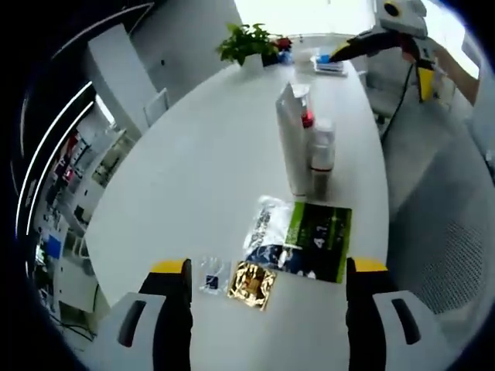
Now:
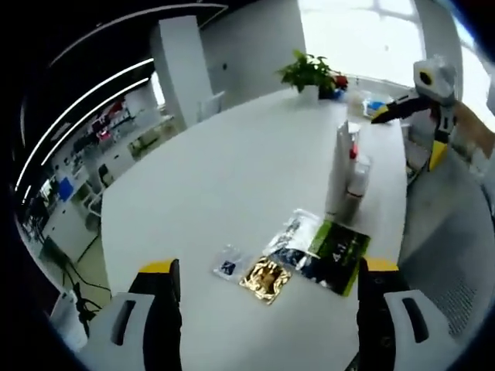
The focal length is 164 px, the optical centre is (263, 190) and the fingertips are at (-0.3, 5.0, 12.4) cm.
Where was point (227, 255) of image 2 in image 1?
[207, 269]
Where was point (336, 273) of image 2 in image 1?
[323, 259]
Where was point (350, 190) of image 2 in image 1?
[315, 166]
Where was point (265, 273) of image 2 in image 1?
[249, 279]
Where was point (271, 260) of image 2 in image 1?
[251, 263]
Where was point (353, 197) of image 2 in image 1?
[321, 173]
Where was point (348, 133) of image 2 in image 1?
[295, 98]
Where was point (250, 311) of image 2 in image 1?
[246, 321]
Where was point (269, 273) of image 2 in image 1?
[253, 277]
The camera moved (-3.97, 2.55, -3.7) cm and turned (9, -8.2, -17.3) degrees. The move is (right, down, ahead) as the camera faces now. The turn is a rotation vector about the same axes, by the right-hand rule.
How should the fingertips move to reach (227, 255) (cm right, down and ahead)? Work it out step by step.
Match in image 1: (207, 269)
Lens distortion: too large to triangulate
Depth: about 27.6 cm
Right of the camera: about -6.5 cm
Down from the camera: about 11.9 cm
Offset = (right, down, depth) - fingertips = (-6.5, 11.9, 27.6) - (-0.3, 5.0, 12.4) = (-6.2, 6.9, 15.2) cm
Would the fingertips close on that exact spot? no
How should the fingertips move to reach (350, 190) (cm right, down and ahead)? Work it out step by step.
Match in image 1: (315, 166)
Lens distortion: small
Without the rotation = (315, 166) rotated by (-9, 8.2, 17.3) degrees = (343, 212)
Disparity in y = 212 - 190 = 22 px
Pixels from centre = 212 - 190 = 22 px
Depth = (focal length * move down - pixels from centre * move ahead) / disparity = (164 * 2.55 - 22 * (-3.7)) / 22 = (418.2 - (-81.4)) / 22 = 499.6 / 22 = 22.7 cm
Right of the camera: about 13.5 cm
Down from the camera: about 0.1 cm
Offset = (right, down, depth) - fingertips = (13.5, 0.1, 22.7) - (-0.3, 5.0, 12.4) = (13.8, -4.9, 10.3) cm
Would the fingertips close on that exact spot? no
